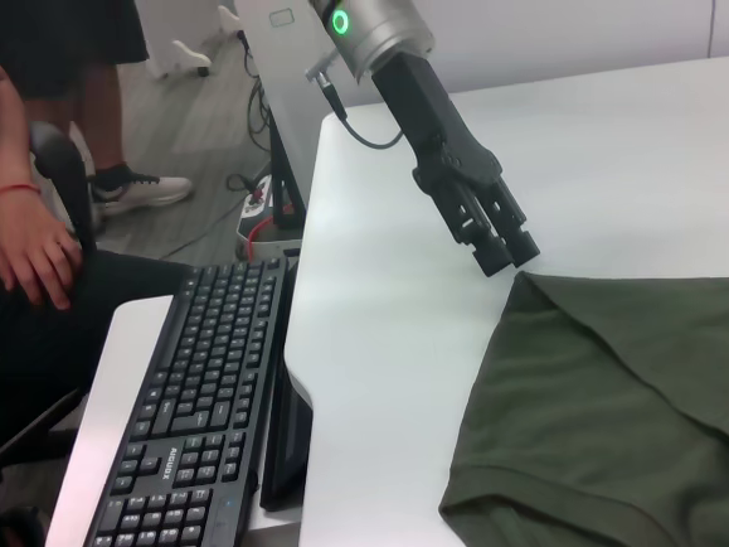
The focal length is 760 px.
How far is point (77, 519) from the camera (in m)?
0.673
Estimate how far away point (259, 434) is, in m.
0.680
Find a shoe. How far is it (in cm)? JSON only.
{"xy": [145, 192], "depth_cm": 216.7}
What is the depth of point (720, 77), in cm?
70.4
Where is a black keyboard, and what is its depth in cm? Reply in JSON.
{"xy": [170, 519], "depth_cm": 61.3}
